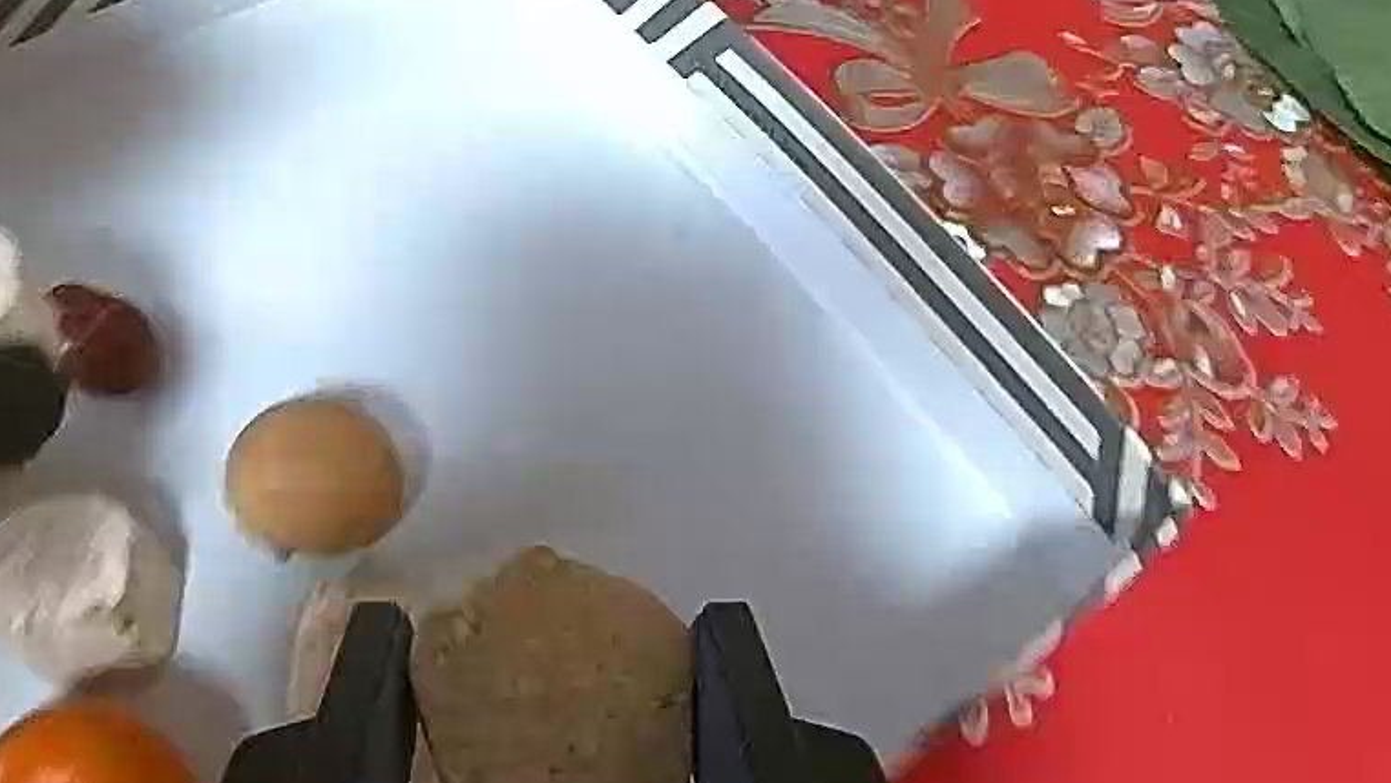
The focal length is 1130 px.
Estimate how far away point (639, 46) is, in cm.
23.3
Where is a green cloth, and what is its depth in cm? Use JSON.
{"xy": [1366, 26], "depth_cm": 26.9}
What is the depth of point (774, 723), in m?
0.10
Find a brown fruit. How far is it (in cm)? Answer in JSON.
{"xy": [313, 471], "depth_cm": 17.1}
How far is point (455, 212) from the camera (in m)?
0.23
